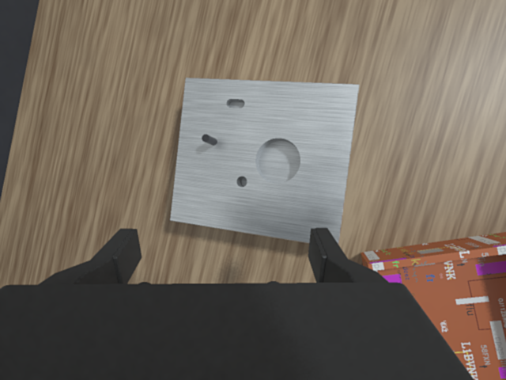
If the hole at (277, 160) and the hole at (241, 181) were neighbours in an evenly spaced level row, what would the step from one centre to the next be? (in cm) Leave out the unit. 3
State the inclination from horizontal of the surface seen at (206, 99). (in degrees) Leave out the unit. 0
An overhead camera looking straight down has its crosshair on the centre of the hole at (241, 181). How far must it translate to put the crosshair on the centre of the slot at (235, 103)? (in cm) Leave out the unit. 6
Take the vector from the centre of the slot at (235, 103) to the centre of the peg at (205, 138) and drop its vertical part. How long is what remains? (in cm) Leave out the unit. 3
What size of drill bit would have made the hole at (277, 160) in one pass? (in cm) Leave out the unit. 3
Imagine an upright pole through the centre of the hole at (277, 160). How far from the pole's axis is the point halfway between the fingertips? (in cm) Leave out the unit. 5
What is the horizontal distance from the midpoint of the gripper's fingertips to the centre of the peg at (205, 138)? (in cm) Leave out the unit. 7
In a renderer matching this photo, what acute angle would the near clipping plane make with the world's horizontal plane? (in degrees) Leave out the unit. 13
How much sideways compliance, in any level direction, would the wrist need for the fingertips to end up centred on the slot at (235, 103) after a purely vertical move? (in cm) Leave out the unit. 9
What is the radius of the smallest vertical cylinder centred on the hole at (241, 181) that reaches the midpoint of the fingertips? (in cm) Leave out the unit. 3
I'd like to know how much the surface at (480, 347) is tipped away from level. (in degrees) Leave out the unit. 0
